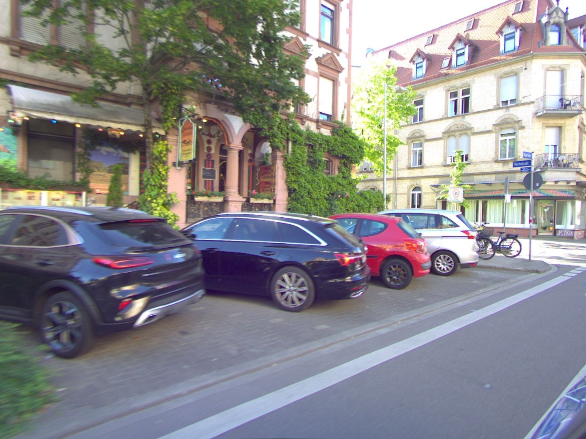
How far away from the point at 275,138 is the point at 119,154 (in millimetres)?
5005

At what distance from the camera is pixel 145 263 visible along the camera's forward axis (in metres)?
3.84

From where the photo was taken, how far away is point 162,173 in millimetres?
10062

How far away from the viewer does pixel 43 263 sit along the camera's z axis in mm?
3733

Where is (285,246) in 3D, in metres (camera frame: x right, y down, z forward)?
(-0.11, 0.40, 5.61)

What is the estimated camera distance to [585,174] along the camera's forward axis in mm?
26939

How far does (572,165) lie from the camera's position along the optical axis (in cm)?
2436

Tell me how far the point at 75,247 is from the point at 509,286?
8.42 meters

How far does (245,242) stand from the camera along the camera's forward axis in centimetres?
580

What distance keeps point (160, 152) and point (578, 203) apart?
27190 millimetres

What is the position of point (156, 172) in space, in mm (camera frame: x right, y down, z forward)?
(-3743, -1225, 9829)

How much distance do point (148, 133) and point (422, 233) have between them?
8.66 meters

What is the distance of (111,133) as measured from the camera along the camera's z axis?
1043cm

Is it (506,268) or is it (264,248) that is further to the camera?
(506,268)

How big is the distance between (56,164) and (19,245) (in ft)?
24.7

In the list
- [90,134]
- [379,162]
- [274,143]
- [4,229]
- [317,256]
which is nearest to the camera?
[4,229]

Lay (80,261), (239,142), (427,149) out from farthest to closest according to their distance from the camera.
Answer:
(427,149)
(239,142)
(80,261)

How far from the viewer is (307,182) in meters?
13.2

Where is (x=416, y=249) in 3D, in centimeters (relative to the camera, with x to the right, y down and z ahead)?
(248, 59, 739)

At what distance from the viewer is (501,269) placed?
10.2 metres

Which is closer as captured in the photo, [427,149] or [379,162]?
[379,162]

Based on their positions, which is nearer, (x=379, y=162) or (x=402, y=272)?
(x=402, y=272)

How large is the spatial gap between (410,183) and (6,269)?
104ft
